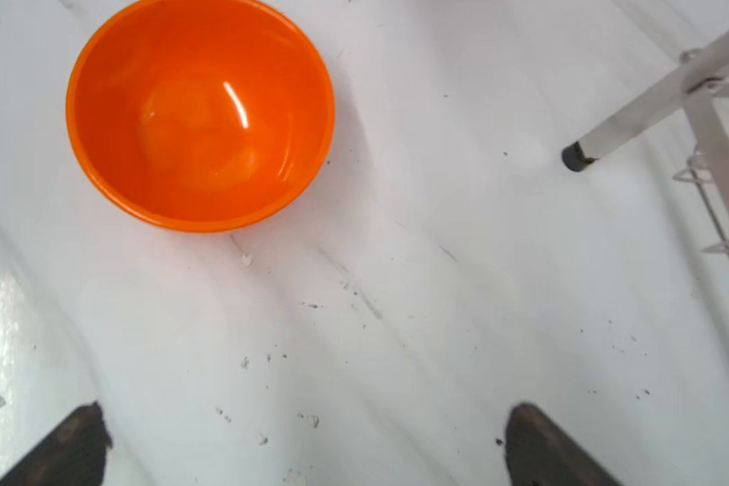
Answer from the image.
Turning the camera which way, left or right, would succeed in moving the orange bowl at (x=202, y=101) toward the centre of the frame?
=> left
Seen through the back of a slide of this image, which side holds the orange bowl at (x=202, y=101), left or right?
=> right
